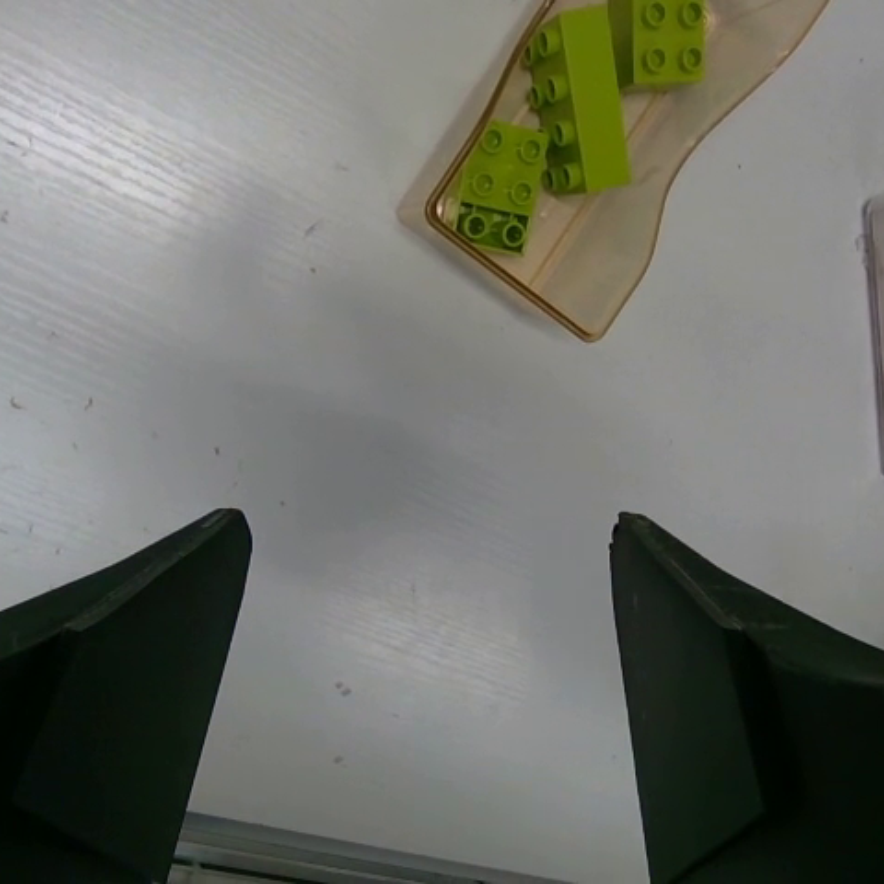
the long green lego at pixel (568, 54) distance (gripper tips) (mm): 201
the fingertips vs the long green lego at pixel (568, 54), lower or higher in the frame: lower
